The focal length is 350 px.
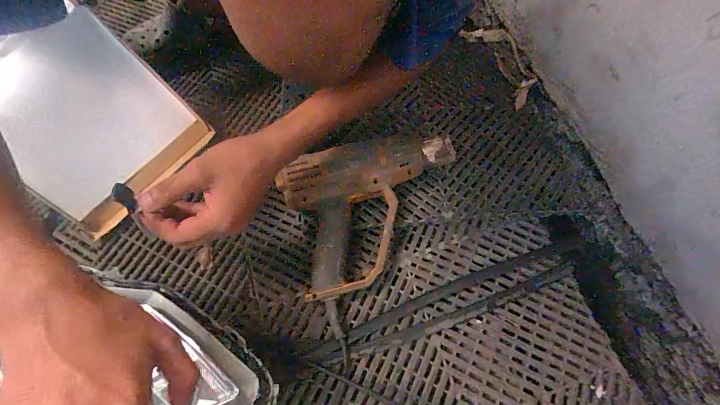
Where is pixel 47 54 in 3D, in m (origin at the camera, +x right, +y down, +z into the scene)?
(-0.409, -0.193, 0.455)

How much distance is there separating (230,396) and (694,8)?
0.558 metres

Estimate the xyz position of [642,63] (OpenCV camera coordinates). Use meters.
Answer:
(0.306, -0.151, 0.378)

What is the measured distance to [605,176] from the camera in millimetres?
464

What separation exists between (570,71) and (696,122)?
19.2 cm

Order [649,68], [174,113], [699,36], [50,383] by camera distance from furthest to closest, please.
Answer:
[174,113] → [649,68] → [699,36] → [50,383]

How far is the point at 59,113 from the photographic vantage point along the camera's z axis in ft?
1.529

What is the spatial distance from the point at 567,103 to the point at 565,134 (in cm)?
4.4

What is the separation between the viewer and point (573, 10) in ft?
1.565

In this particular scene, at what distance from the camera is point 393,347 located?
0.418m

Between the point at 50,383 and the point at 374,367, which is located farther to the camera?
the point at 374,367

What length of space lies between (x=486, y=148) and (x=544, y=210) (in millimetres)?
121

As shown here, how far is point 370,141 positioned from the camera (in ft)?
1.439

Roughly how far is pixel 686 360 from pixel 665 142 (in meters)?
0.259

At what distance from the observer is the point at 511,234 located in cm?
46.4

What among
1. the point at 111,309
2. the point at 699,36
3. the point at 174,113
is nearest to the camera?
the point at 111,309

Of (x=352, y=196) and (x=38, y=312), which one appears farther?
(x=352, y=196)

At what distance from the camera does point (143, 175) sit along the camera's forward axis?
1.703 ft

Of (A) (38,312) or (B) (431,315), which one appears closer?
(A) (38,312)

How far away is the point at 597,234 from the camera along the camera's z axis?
51.1cm

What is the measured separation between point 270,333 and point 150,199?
0.735 ft

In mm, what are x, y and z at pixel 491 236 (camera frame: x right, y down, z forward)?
(177, 46, 468)

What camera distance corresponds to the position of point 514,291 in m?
0.437
